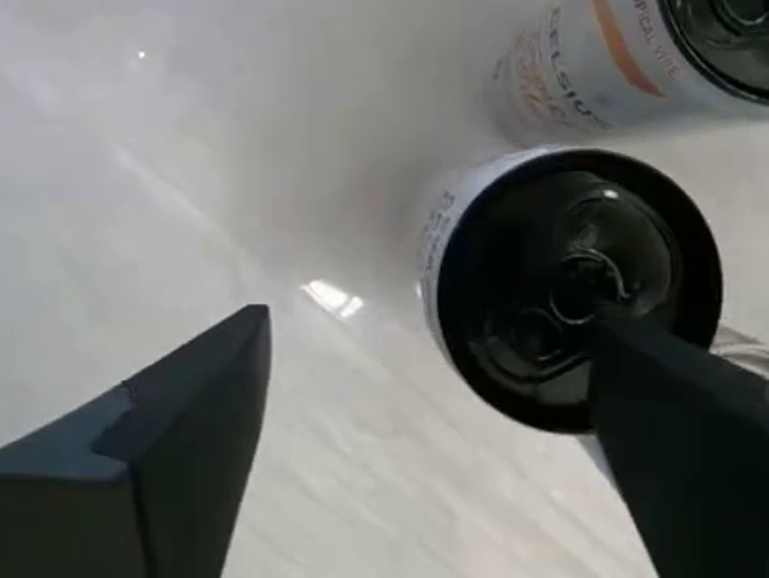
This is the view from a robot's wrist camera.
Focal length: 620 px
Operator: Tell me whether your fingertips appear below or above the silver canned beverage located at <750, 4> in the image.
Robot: below
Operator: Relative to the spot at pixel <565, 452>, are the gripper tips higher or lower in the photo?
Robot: higher
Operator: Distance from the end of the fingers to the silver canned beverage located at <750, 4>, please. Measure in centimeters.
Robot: 8.6 cm
